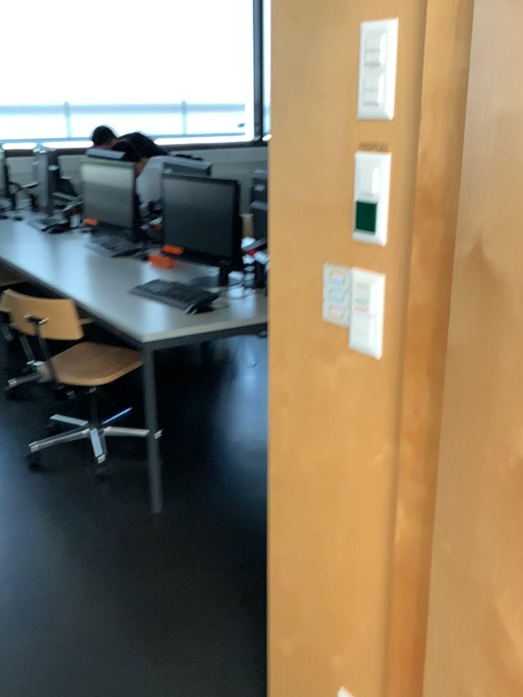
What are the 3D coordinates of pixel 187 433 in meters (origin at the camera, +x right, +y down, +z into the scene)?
(-0.37, 0.42, 4.12)

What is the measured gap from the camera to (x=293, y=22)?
58.7 inches

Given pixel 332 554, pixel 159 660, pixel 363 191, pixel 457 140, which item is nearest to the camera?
pixel 457 140

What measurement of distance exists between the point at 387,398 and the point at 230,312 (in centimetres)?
196

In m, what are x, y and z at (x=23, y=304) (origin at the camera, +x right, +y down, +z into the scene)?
(-0.99, -0.18, 3.48)

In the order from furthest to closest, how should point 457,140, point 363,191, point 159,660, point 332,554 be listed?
point 159,660, point 332,554, point 363,191, point 457,140

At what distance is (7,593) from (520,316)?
2.24 m

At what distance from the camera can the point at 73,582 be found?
110 inches

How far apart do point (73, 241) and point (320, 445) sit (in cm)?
354

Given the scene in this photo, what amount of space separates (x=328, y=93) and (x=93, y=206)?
11.9 ft

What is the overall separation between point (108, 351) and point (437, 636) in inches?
103

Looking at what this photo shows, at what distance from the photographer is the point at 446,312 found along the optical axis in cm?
122

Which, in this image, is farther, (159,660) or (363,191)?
(159,660)

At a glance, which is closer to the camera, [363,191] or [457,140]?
[457,140]

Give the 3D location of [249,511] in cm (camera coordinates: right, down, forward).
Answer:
(-5, 65, 331)

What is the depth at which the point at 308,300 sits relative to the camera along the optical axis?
5.21ft

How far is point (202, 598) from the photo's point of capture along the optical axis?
2720 mm

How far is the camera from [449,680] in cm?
119

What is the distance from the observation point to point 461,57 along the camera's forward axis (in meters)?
1.13

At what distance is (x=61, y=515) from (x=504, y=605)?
2478 millimetres

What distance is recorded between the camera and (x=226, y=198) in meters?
3.66

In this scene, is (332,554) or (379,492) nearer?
(379,492)

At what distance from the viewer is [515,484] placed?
1.02 m
